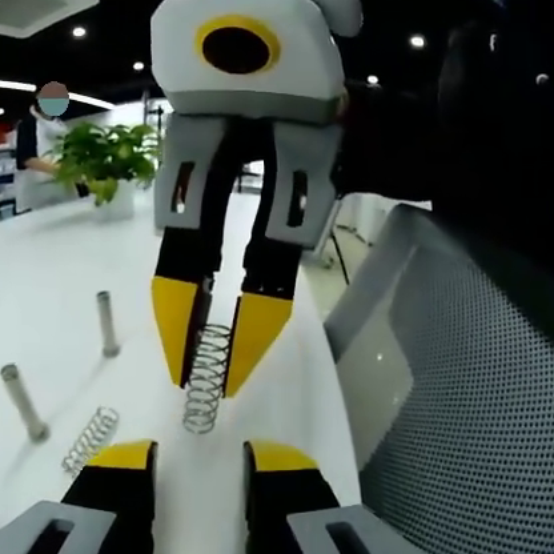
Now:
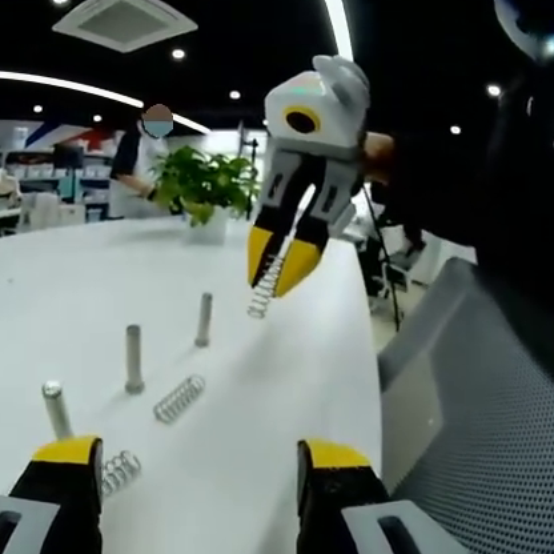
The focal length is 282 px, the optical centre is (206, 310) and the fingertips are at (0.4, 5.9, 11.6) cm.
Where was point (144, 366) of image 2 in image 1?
[47, 400]
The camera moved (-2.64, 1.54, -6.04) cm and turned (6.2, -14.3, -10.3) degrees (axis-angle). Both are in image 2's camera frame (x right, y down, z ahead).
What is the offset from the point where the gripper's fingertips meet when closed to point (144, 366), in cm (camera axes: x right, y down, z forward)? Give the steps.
In image 1: (47, 400)
Lens distortion: too large to triangulate
Depth ≈ 26.0 cm
Right of the camera ≈ -5.9 cm
Down from the camera ≈ 5.4 cm
Offset = (right, down, depth) - fingertips = (-5.9, 5.4, 26.0) - (0.4, 5.9, 11.6) = (-6.3, -0.5, 14.4) cm
If I closed now, would that point be between the fingertips? no
